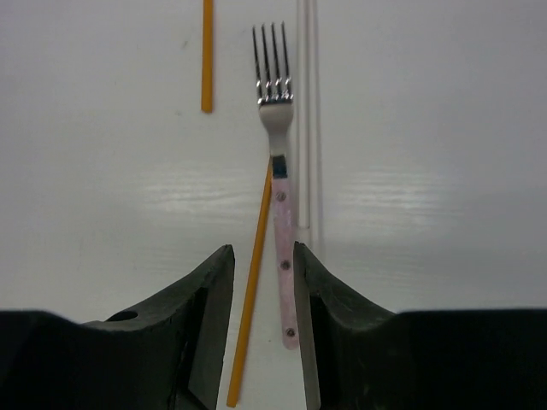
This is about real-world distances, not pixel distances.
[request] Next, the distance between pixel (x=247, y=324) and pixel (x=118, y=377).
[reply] 20.6 centimeters.
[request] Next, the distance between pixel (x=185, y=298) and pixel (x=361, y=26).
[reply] 23.7 centimeters.
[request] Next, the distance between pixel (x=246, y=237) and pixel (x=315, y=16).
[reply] 17.0 centimeters.
